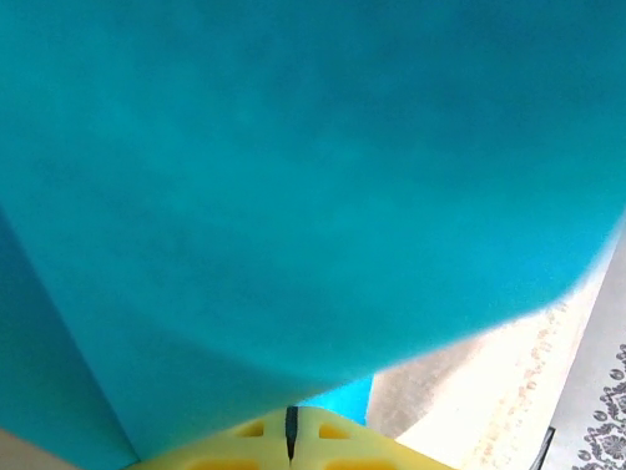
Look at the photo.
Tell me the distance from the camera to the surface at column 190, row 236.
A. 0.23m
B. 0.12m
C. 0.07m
C
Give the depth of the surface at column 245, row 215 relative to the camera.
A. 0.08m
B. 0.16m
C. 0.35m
A
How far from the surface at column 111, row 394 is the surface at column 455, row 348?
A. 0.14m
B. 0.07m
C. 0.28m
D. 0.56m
A
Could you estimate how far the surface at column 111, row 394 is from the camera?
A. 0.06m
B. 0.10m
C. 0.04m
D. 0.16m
A
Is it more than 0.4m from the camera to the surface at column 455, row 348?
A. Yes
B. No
B
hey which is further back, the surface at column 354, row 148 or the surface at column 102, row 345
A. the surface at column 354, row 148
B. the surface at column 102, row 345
A
